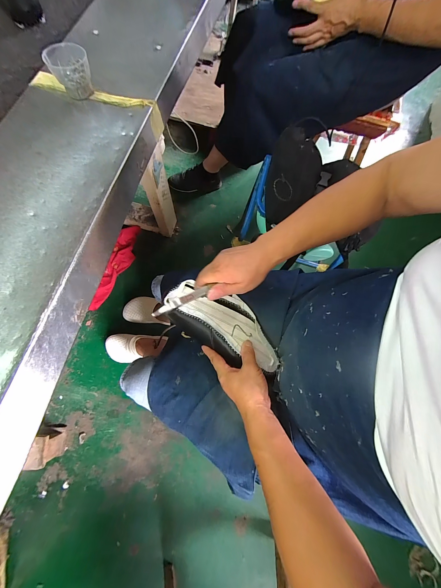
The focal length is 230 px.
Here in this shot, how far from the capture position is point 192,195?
118.2 cm

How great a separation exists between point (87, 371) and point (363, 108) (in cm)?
139.0

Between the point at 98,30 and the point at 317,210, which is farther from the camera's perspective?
the point at 98,30

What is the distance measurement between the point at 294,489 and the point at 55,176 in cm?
54.8

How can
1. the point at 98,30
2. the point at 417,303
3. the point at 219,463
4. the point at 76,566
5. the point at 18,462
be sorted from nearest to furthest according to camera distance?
the point at 417,303
the point at 18,462
the point at 219,463
the point at 98,30
the point at 76,566

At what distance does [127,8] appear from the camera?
0.486m

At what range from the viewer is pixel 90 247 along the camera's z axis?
0.326 meters

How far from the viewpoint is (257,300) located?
45.7cm

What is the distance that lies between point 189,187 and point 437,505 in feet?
4.174

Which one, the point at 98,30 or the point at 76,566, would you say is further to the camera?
the point at 76,566

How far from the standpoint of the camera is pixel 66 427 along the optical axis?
2.841ft

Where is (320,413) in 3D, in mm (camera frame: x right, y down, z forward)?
(128, 152, 289)

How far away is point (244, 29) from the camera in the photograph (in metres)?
0.678

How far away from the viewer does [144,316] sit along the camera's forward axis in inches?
36.62

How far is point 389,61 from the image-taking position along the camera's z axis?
0.606m

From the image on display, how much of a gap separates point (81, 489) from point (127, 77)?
4.089ft

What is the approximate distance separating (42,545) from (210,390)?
3.222 ft

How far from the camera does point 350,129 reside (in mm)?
812

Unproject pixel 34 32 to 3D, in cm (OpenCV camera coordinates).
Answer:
(-41.6, -58.6, 50.6)

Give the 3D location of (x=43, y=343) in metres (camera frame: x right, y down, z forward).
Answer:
(-0.225, 0.063, 0.289)

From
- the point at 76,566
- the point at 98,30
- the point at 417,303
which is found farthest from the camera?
the point at 76,566

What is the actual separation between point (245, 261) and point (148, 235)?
83.1 cm

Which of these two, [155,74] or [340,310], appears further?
[155,74]
